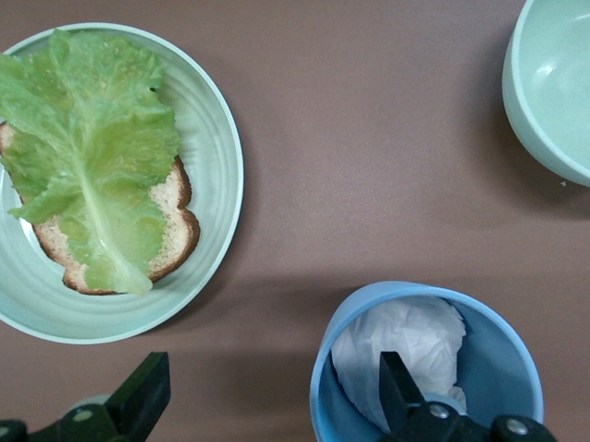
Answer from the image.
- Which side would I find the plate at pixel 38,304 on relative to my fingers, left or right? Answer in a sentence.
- Compared with the jaws, the plate at pixel 38,304 is off to the left.
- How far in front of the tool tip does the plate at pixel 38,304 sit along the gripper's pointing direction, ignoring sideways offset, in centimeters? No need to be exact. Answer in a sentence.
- In the pointing direction, the distance still to close between the jaws and the plate at pixel 38,304 is 6 cm.
